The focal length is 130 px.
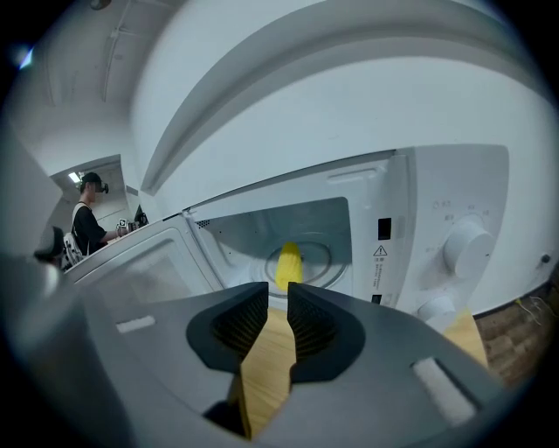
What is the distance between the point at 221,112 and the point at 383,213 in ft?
2.616

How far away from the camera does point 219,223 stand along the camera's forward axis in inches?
12.75

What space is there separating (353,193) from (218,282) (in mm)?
331

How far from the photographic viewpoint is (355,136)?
0.344 meters

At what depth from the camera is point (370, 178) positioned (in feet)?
0.306

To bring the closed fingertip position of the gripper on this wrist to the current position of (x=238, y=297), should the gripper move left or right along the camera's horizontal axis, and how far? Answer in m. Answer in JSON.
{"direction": "left", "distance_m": 0.019}

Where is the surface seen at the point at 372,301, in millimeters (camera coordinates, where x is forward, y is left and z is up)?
(136, -123, -107)

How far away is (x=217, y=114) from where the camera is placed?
547 mm

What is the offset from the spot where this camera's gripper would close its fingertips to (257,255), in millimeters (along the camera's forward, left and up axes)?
(296, 62, -59)

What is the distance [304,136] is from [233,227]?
1.290ft

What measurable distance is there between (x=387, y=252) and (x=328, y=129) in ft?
1.416

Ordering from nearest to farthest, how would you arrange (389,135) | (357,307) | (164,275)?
(357,307) < (164,275) < (389,135)

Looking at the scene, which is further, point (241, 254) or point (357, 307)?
point (241, 254)

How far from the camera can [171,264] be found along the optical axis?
0.216m

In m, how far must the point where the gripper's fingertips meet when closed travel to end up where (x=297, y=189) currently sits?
0.089

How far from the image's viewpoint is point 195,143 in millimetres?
699

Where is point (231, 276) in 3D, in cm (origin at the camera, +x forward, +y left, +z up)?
(31.4, 12.4, -14.6)

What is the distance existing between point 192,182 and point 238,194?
931 mm

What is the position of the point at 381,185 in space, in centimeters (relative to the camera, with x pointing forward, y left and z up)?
(9.1, -8.4, 2.9)

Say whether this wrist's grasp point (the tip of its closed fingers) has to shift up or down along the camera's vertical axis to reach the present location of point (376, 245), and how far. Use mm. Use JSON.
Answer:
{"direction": "up", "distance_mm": 28}

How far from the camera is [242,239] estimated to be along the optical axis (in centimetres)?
39.5

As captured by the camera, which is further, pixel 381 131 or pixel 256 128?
pixel 256 128

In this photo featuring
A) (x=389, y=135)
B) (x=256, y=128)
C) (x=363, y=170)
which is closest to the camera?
(x=363, y=170)

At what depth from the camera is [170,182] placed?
1.050 metres

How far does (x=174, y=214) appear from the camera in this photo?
0.222m

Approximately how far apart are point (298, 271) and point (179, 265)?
0.241 meters
